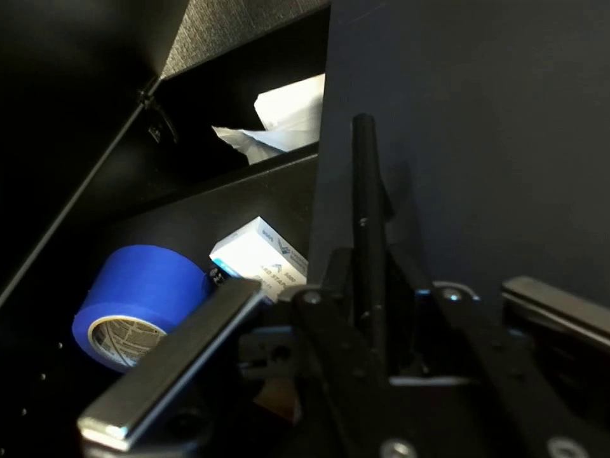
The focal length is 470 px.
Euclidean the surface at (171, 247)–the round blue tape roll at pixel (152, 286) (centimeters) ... 5.1
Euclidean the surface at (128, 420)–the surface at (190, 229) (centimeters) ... 36.0
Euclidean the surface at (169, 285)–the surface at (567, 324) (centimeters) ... 35.4
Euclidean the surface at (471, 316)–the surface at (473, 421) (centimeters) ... 3.3
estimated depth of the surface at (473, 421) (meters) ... 0.087
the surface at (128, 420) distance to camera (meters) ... 0.079
